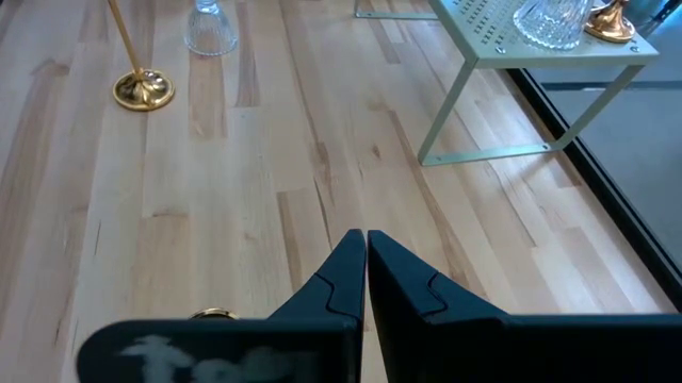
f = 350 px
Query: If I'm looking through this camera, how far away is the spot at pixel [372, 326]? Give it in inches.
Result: 12.3 inches
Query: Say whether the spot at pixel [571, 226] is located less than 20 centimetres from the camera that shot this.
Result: no
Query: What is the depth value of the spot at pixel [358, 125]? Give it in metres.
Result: 0.447 metres
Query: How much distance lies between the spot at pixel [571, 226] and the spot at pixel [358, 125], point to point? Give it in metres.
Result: 0.287 metres
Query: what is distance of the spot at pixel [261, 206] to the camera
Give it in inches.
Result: 14.1 inches
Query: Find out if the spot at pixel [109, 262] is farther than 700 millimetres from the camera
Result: no
